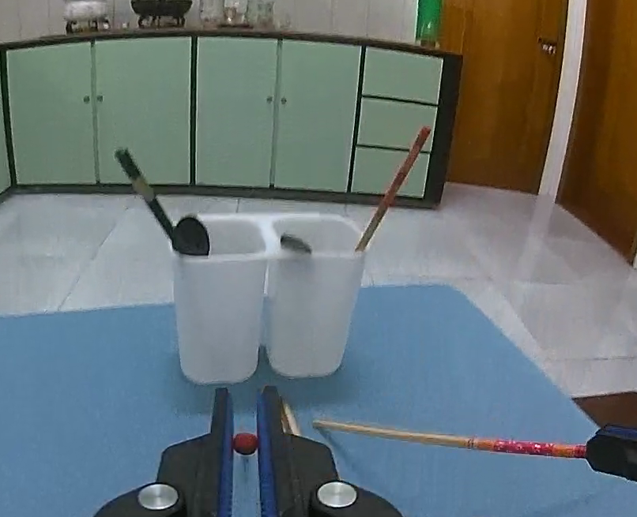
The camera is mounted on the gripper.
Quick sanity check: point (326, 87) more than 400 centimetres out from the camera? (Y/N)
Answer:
N
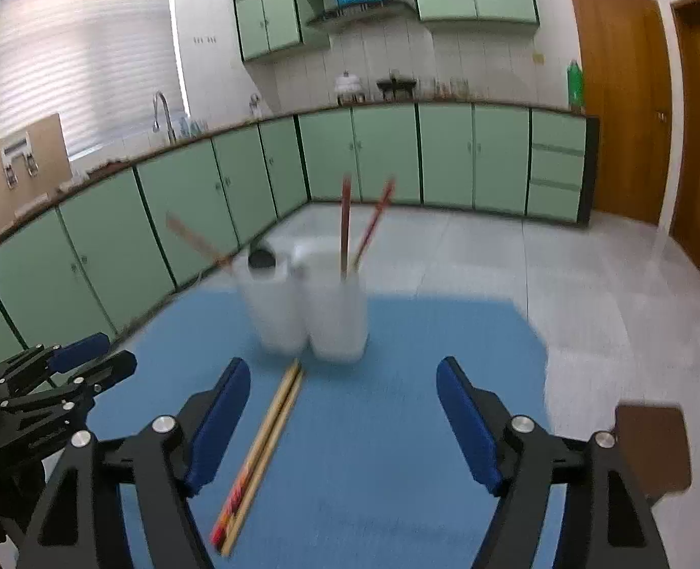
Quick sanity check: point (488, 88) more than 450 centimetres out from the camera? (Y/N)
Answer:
N
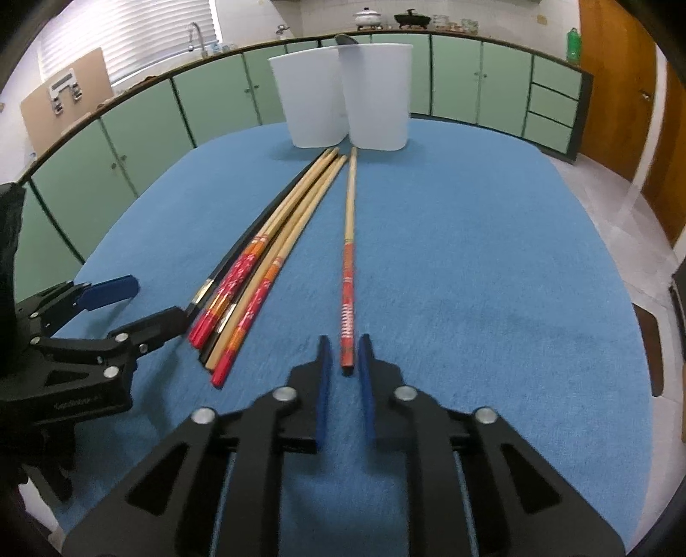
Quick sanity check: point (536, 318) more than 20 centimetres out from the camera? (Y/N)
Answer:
N
